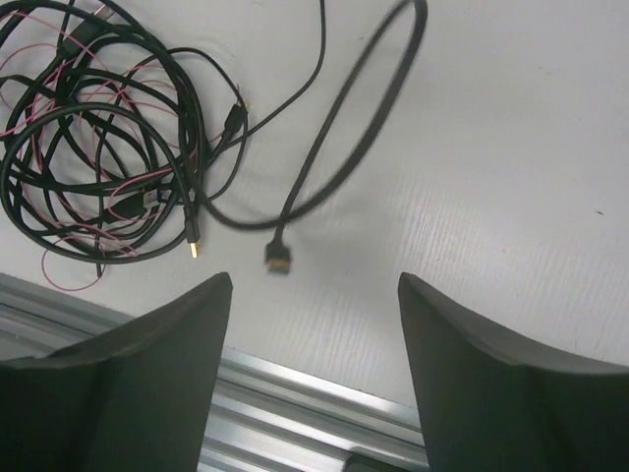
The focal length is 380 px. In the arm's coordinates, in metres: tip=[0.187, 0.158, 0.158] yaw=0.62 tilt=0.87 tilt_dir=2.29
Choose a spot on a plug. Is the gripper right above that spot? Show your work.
Plug: at (278, 260)
Where the gripper would land: (339, 254)
Gap right in the image: about -0.049 m
Gap up in the image: about -0.003 m
Image right, in the arm's axes = (cos(yaw), sin(yaw)) = (cos(0.62), sin(0.62)) = (0.814, 0.581)
Image up, in the arm's axes = (-sin(yaw), cos(yaw)) = (-0.581, 0.814)
Move = gap right * image right + gap up * image up = -0.049 * (0.814, 0.581) + (-0.003) * (-0.581, 0.814) = (-0.038, -0.031) m
New position = tip + move = (0.187, 0.158) + (-0.038, -0.031) = (0.149, 0.127) m
Distance to move = sqrt((-0.038)^2 + (-0.031)^2) = 0.049 m
Lined up (within 0.02 m)? 0.049 >= 0.02, so no
